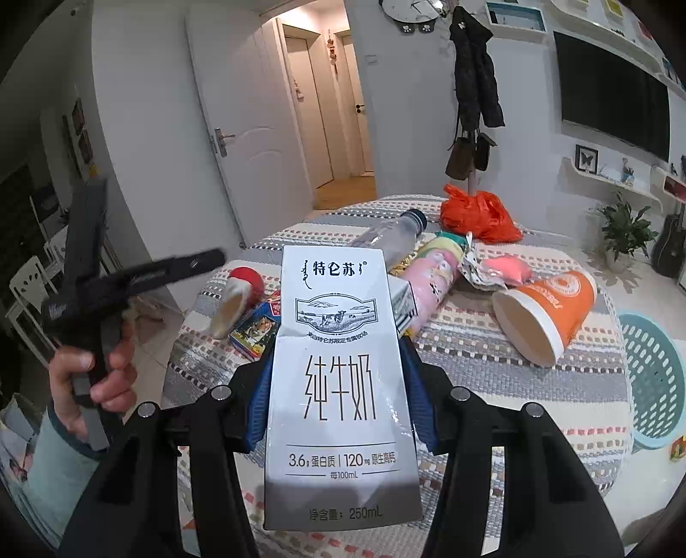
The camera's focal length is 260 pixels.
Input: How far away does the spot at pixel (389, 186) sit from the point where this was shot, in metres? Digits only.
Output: 1.86
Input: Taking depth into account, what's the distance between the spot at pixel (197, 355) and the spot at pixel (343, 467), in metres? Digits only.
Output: 0.27
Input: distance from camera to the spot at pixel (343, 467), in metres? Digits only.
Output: 0.07
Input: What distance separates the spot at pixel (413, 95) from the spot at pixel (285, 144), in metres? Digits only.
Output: 1.15
